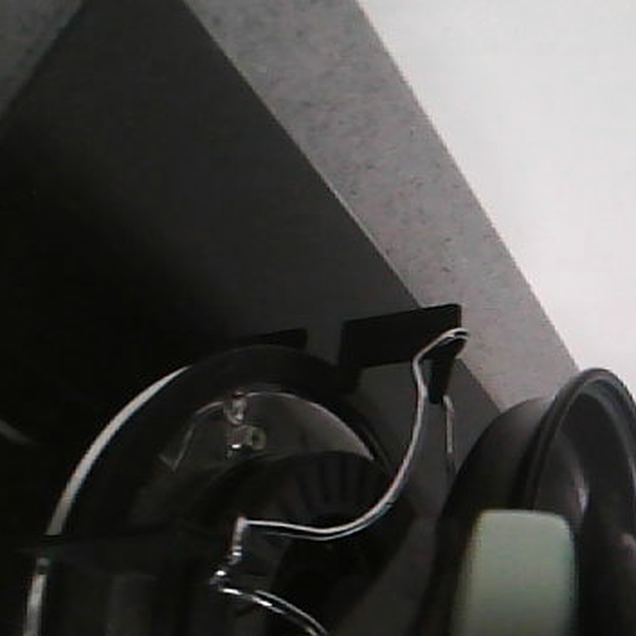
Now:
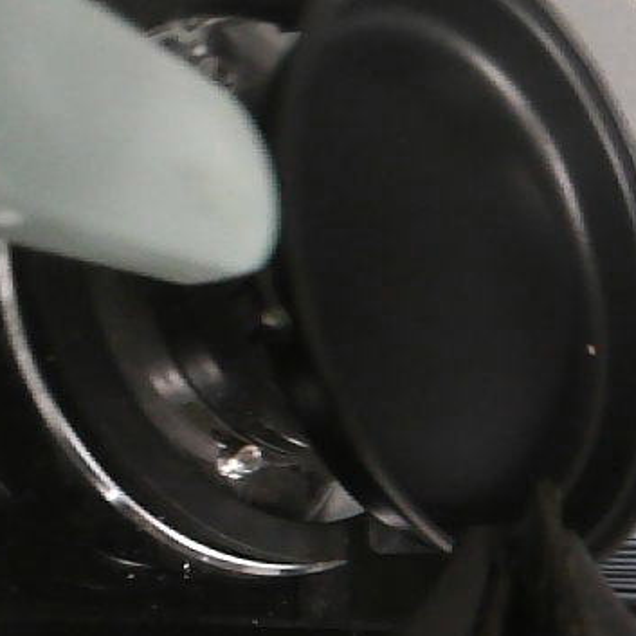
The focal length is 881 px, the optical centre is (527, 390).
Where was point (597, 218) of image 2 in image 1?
hidden
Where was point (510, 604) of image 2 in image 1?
on the gripper
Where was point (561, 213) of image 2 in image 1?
hidden
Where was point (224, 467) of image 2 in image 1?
out of view
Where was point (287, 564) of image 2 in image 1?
out of view
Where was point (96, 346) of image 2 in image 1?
out of view
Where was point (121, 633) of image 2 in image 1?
out of view
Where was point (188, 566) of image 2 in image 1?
out of view
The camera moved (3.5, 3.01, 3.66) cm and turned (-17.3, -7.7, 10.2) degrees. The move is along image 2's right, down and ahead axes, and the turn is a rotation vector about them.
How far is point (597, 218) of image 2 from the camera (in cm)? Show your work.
Match in image 1: hidden, so can't triangulate
Depth by eye ≈ 29.5 cm
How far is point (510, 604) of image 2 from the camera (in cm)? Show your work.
Match in image 1: it moves with the camera, so can't triangulate
Depth by eye ≈ 10.6 cm
